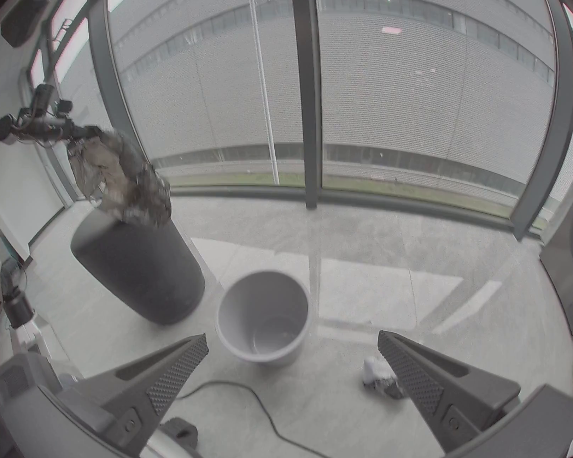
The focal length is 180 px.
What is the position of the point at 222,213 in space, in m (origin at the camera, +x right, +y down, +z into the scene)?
(-0.394, -0.095, 1.089)

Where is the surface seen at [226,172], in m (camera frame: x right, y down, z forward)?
(-0.401, -0.385, 1.184)

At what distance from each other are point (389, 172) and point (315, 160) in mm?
416

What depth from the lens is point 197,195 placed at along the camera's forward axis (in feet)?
4.30

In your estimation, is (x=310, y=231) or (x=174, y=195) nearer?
(x=310, y=231)

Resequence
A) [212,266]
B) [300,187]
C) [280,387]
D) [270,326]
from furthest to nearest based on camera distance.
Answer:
[300,187]
[212,266]
[270,326]
[280,387]

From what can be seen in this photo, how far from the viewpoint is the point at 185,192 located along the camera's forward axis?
1329mm

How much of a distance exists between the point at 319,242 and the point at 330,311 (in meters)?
0.33

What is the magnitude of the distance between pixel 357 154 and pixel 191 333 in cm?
110.2

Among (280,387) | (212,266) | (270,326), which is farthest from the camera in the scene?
(212,266)

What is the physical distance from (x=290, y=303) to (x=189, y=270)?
379 mm

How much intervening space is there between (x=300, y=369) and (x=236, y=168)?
112.9 centimetres

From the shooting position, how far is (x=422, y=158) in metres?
0.79

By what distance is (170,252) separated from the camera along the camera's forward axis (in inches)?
19.84

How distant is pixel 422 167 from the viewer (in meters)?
0.81

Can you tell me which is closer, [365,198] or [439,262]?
[439,262]

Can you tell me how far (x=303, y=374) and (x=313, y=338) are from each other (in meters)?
0.12

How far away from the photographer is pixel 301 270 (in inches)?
28.31

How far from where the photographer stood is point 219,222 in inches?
40.39

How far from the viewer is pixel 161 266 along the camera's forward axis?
1.571 feet

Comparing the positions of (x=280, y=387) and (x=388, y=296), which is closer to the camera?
(x=280, y=387)

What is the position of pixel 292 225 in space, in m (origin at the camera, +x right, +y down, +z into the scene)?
(0.028, -0.017, 0.929)

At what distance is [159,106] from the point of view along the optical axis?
0.95 metres
